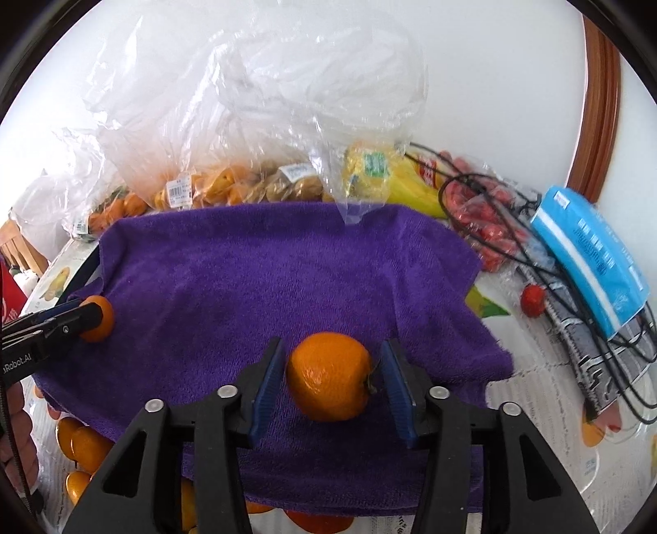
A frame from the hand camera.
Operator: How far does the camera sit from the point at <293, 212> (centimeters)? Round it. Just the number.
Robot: 21
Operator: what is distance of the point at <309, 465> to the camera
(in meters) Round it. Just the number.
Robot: 0.10
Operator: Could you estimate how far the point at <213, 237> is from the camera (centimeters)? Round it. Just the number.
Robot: 22
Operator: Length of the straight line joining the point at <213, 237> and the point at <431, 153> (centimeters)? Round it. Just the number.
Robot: 29
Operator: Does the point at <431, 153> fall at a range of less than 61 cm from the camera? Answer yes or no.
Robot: yes
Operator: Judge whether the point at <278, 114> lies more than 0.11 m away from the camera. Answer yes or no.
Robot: yes
